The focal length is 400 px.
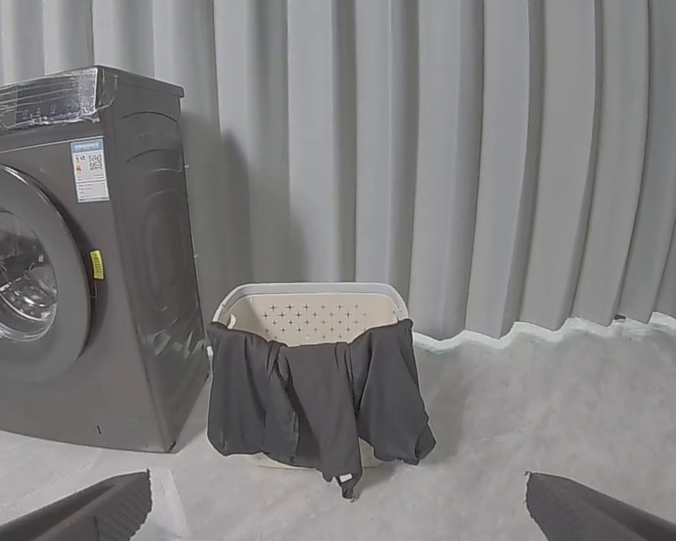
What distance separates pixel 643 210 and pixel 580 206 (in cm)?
32.6

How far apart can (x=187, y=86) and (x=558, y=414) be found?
4.628 feet

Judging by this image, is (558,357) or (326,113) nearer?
(326,113)

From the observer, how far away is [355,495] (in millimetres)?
781

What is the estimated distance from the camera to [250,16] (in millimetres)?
1031

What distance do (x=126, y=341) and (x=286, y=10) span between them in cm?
103.9

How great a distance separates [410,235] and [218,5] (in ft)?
3.11

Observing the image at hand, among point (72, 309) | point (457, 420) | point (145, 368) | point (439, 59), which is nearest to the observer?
point (72, 309)

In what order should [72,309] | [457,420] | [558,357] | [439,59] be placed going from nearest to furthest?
[72,309], [457,420], [439,59], [558,357]

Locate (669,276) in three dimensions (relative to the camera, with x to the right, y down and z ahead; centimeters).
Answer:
(136.2, 2.0, 138.6)

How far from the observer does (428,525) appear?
701 mm

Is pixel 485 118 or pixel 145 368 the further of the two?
pixel 485 118

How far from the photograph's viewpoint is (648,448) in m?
0.83

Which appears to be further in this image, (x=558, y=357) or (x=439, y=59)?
(x=558, y=357)

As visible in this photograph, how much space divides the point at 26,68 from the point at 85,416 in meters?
1.13

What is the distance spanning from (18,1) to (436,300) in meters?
1.75

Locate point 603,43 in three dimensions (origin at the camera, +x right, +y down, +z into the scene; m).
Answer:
(0.896, -0.766, 1.113)

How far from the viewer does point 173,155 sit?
94.9cm

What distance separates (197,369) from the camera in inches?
43.15

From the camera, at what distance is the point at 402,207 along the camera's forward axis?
4.104ft

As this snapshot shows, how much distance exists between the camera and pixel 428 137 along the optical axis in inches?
47.88

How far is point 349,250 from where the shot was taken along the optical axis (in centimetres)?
131.1

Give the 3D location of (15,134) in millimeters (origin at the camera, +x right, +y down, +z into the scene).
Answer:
(-611, -262, 618)
